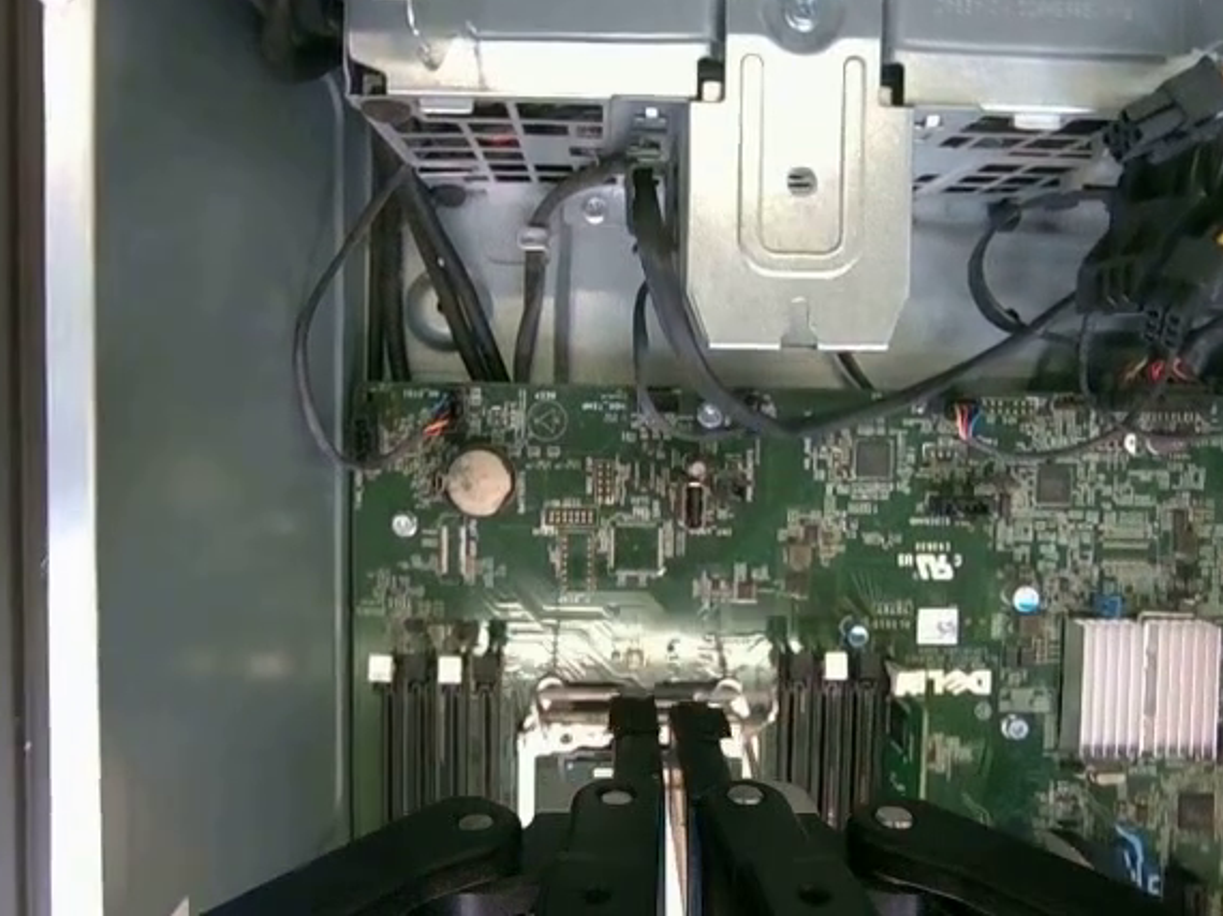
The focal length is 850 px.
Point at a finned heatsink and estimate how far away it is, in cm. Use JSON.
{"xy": [1142, 681], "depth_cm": 26.4}
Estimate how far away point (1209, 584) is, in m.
0.273
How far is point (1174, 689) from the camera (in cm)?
26.4
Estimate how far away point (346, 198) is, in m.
0.258
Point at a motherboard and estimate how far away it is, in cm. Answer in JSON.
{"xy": [1045, 648], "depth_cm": 27.3}
